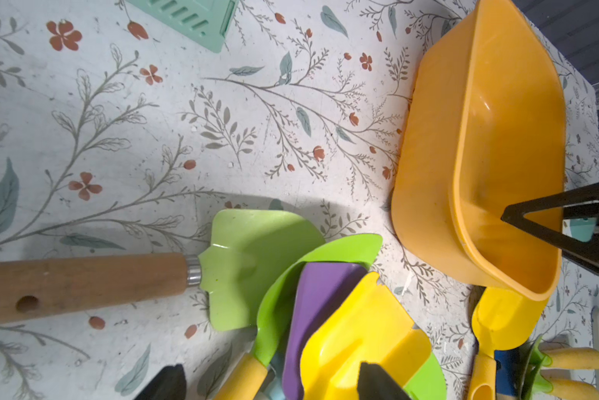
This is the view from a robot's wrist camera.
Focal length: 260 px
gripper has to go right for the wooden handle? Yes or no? no
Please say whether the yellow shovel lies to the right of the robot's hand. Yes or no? yes
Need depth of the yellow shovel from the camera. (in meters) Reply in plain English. Estimated at 0.166 m.
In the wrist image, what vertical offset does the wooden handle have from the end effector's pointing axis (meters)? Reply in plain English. 0.019 m up in the wrist view.
